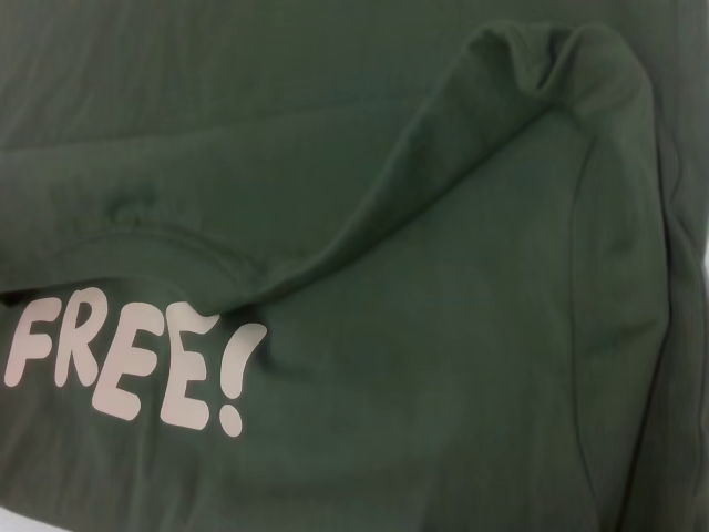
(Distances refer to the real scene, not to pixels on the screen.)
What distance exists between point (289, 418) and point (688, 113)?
0.179 meters

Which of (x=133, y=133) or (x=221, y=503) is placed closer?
(x=221, y=503)

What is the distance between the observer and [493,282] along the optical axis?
236 millimetres

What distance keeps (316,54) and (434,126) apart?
0.271 ft

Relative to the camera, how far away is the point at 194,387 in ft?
0.966

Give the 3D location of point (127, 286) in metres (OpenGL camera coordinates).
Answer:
(-0.117, -0.010, -0.337)

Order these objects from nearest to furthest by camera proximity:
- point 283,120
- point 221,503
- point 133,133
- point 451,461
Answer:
point 451,461
point 221,503
point 283,120
point 133,133

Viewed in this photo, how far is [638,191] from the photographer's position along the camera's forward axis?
0.222m

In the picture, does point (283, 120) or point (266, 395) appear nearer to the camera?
point (266, 395)

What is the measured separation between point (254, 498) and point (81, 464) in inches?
4.13

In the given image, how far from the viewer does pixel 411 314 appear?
0.249m

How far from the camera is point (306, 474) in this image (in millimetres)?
253

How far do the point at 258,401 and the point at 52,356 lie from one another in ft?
0.460

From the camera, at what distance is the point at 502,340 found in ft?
0.753

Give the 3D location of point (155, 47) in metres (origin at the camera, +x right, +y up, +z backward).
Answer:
(-0.116, 0.125, -0.383)

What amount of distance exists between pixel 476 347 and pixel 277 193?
0.121m

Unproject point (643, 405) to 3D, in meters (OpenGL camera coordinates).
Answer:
(0.086, -0.042, -0.206)

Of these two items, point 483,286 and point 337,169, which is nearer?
point 483,286

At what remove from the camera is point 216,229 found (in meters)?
0.316

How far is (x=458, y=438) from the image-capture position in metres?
0.226

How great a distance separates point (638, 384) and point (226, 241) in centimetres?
18.6

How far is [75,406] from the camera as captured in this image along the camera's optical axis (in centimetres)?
33.1

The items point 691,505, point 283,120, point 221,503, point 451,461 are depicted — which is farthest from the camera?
point 283,120
